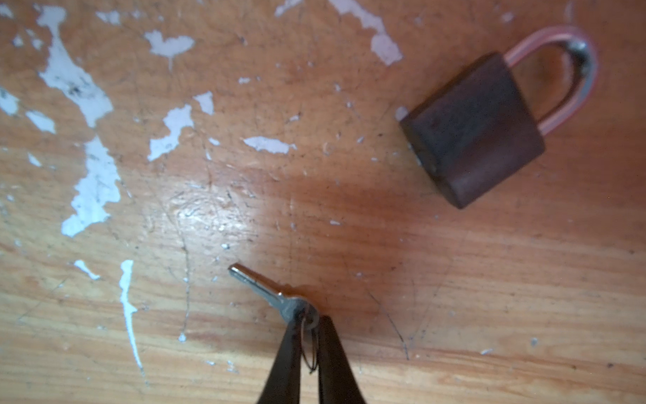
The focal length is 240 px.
Comparing the small brown padlock at (473, 130) and the small silver key at (261, 288), the more distant object is the small silver key.
Straight-line distance, the small silver key at (261, 288) to the surface at (405, 320): 2.4 in.
A string stretched from the wooden table at (494, 301) to the small brown padlock at (473, 130) would measure 2.7 in.
The wooden table at (494, 301) sits 3.9 in from the camera.
